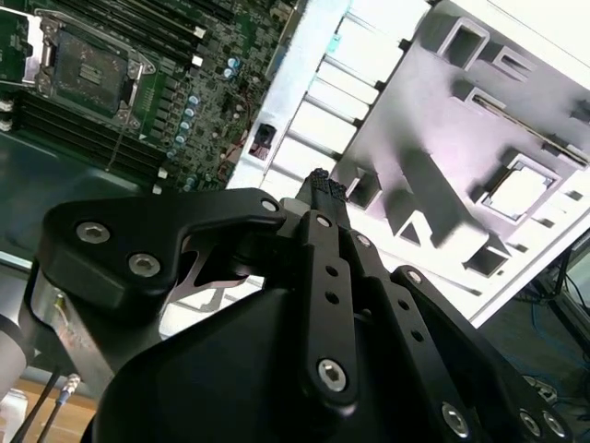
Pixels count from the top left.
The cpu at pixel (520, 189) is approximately 6 cm in width.
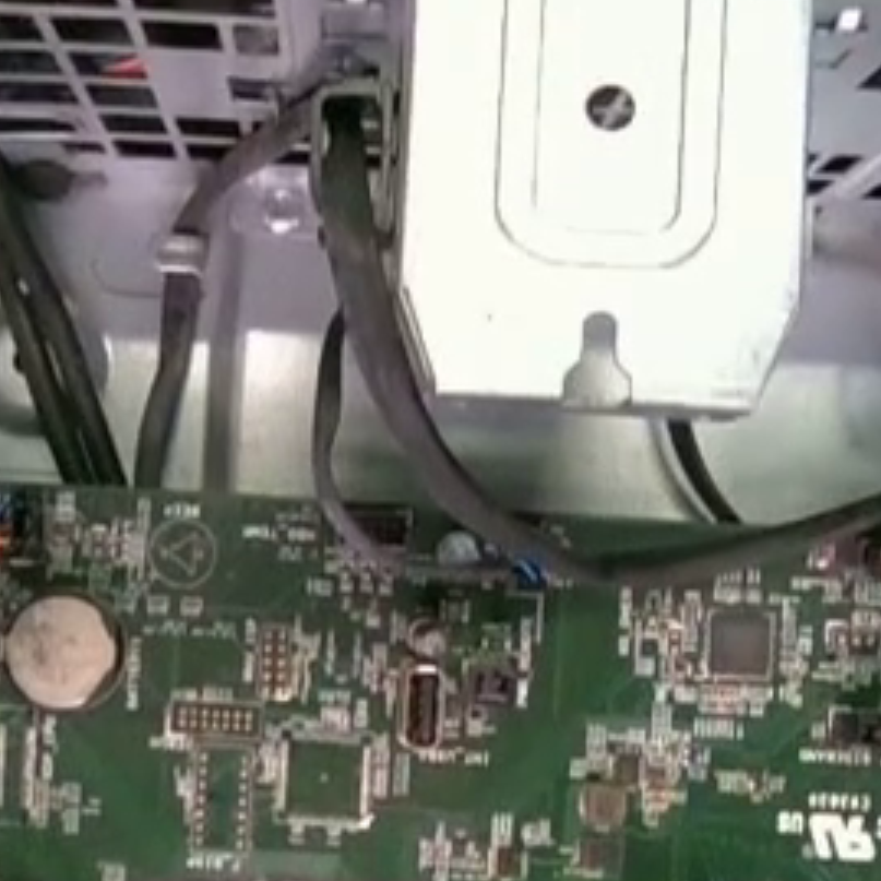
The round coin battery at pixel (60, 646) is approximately 2 cm in width.
